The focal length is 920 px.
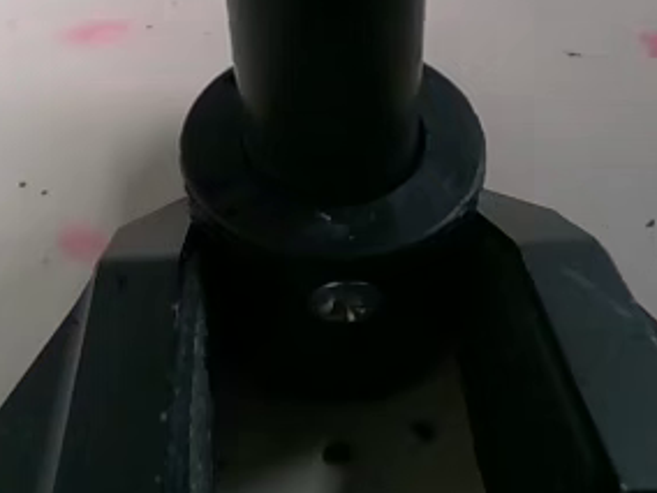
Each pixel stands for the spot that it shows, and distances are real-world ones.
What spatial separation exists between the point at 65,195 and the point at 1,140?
0.014 metres

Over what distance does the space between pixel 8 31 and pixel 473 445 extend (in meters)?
0.087

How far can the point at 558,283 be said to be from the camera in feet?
0.242

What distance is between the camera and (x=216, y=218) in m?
0.079

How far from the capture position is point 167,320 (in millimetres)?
70

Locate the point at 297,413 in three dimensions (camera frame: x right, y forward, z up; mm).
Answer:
(-3, 96, -17)

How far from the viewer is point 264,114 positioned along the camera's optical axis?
0.076m

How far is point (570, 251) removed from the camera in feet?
0.254

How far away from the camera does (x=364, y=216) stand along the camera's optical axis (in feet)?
0.258

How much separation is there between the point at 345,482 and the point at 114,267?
0.108ft

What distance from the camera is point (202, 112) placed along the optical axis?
0.285ft

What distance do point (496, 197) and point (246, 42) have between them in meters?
0.030

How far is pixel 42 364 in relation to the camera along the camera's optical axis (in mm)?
69

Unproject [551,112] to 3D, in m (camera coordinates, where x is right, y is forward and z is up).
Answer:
(0.029, 0.122, 0.018)

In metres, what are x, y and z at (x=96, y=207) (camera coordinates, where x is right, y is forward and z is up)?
(-0.028, 0.109, 0.005)

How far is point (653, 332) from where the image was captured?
7.1 cm
